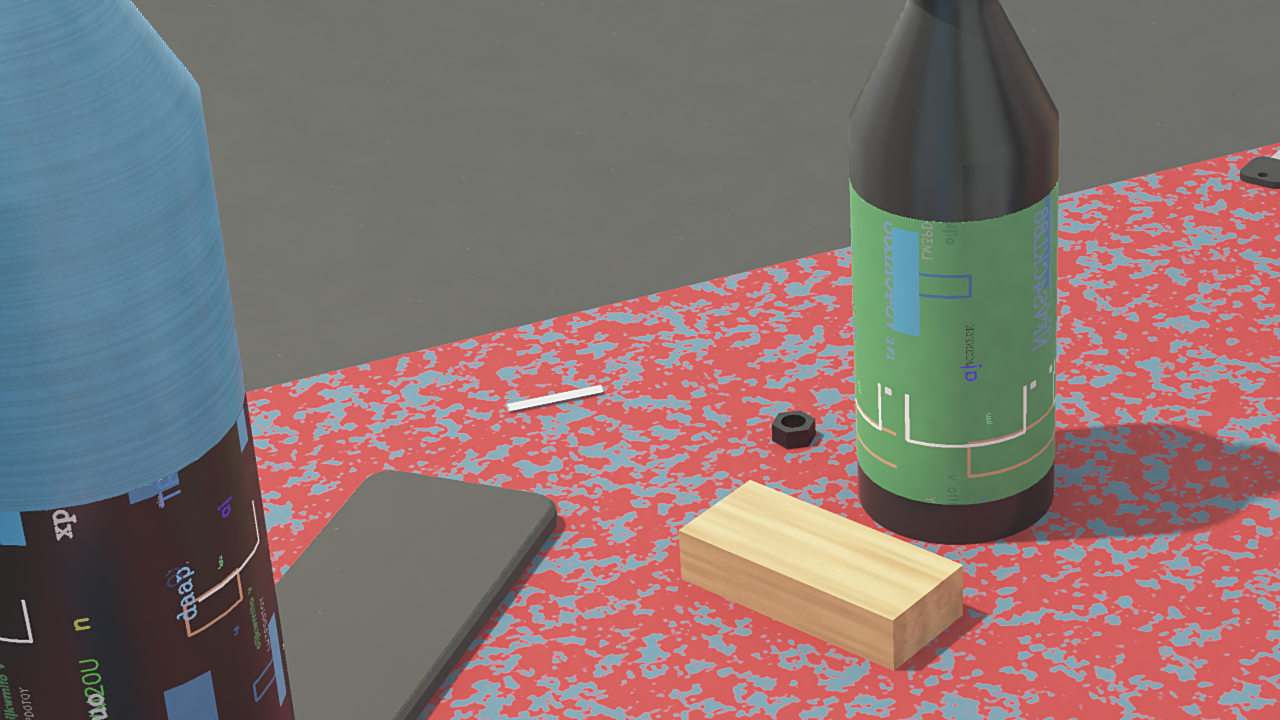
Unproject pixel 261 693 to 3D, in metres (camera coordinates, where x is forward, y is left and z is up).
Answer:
(0.717, 0.094, -0.083)

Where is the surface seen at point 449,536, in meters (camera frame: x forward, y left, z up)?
(0.905, 0.060, -0.055)

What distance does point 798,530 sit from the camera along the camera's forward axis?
0.879m

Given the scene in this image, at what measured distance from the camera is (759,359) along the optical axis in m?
1.006

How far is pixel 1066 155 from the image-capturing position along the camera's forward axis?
2510 millimetres

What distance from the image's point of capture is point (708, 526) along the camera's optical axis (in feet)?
2.898

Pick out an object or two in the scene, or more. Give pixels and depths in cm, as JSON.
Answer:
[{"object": "nut", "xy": [793, 429], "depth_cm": 95.1}, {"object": "block", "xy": [822, 574], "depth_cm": 85.7}]

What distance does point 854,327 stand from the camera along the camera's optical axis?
35.15 inches

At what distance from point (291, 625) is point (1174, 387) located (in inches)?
12.26

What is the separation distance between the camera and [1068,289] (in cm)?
103.5

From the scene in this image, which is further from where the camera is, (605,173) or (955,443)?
(605,173)

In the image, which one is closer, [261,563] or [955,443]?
[261,563]

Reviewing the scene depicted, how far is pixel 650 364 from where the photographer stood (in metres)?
1.007

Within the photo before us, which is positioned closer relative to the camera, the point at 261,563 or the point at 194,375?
the point at 194,375

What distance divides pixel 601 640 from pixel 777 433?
12.0 cm

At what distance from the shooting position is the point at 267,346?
2302mm

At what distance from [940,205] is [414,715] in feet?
0.697

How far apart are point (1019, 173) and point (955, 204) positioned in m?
0.021
